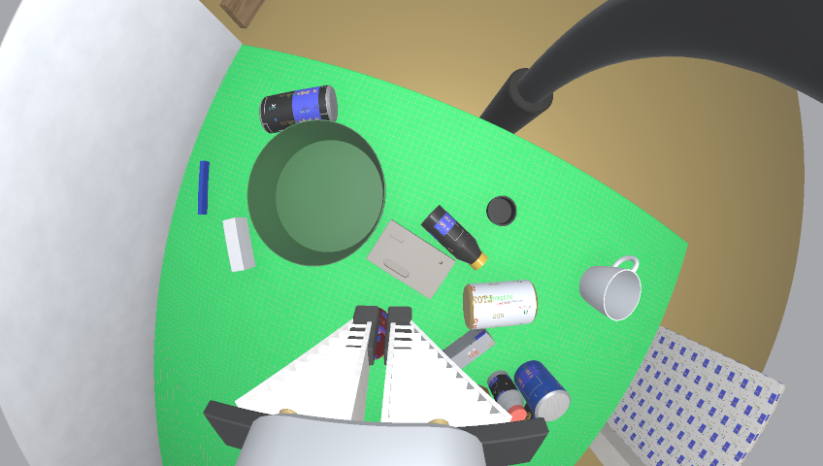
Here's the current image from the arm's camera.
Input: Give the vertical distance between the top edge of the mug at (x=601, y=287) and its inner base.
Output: Approximately 9.2 centimeters.
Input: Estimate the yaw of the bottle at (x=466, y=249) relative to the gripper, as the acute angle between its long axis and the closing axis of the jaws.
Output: Approximately 42 deg.
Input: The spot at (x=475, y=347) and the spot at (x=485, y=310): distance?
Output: Approximately 7.7 centimeters.
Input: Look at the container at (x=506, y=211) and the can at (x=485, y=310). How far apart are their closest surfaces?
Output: Approximately 9.0 centimeters.
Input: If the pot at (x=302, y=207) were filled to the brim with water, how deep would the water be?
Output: Approximately 8.3 centimeters.
